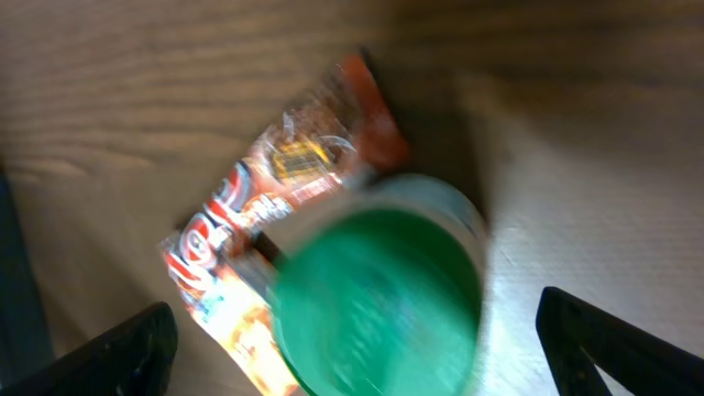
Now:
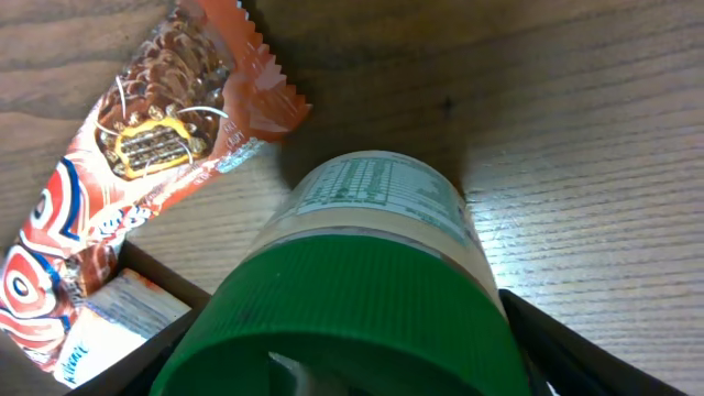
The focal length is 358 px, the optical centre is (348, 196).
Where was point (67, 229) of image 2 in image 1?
[234, 205]
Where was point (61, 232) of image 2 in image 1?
[230, 207]
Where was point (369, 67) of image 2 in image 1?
[449, 121]
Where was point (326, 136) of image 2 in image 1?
[412, 166]
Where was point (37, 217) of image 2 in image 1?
[218, 195]
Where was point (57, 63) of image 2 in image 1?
[246, 103]
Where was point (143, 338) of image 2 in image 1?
[259, 295]
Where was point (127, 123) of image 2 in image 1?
[283, 142]
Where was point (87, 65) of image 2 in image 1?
[263, 106]
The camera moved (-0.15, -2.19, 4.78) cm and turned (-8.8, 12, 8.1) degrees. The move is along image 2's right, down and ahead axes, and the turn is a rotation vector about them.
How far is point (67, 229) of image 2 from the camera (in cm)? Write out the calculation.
In image 1: (234, 205)
Lens distortion: small
With the camera's turn undone = (234, 205) rotated by (8.8, -12, -8.1) degrees = (142, 171)
Parallax in x = 142 − 67 = 75 px
Pixels from centre = 142 − 348 = -206 px
Depth = (focal length × move right − pixels from centre × move ahead) ÷ parallax = (358 × (-0.15) − (-206) × 4.78) ÷ 75 = (-53.7 − (-984.68)) ÷ 75 = 930.98 ÷ 75 = 12.4 cm
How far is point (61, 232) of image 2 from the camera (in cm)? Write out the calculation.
In image 1: (230, 207)
Lens distortion: small
With the camera's turn undone = (230, 207) rotated by (8.8, -12, -8.1) degrees = (138, 174)
Parallax in x = 138 − 61 = 77 px
Pixels from centre = 138 − 348 = -210 px
Depth = (focal length × move right − pixels from centre × move ahead) ÷ parallax = (358 × (-0.15) − (-210) × 4.78) ÷ 77 = (-53.7 − (-1003.8)) ÷ 77 = 950.1 ÷ 77 = 12.3 cm
